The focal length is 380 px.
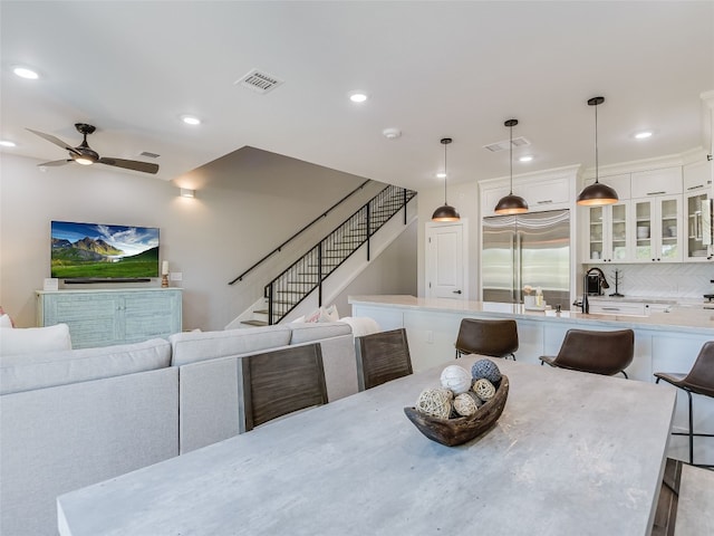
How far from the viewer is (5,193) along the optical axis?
466 cm

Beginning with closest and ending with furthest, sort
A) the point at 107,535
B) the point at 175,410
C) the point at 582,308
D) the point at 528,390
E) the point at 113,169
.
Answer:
the point at 107,535, the point at 528,390, the point at 175,410, the point at 582,308, the point at 113,169

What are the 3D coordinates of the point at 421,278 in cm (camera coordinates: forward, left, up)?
(688, -116, -19)

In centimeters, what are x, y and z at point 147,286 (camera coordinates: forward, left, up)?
(565, 310, -27)

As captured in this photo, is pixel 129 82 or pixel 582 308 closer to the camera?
pixel 129 82

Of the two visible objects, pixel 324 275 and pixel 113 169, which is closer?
pixel 113 169

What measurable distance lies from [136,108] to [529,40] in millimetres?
3160

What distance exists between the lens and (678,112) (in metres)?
3.39

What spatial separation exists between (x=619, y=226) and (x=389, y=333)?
485 centimetres

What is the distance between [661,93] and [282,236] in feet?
18.5

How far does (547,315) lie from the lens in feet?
10.5

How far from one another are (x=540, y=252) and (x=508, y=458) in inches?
197

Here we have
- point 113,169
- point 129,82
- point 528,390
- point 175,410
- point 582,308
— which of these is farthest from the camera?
point 113,169

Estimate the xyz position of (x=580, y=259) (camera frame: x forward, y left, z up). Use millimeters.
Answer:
(5410, -3175, 119)

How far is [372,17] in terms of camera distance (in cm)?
215

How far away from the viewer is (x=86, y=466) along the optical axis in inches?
65.9

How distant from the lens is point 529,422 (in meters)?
1.31

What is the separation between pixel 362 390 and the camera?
71.2 inches

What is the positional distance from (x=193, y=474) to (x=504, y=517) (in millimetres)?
744

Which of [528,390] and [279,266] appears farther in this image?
[279,266]

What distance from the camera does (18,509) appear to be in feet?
4.91

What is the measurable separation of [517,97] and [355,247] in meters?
4.74

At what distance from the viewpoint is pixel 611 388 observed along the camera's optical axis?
1.71m
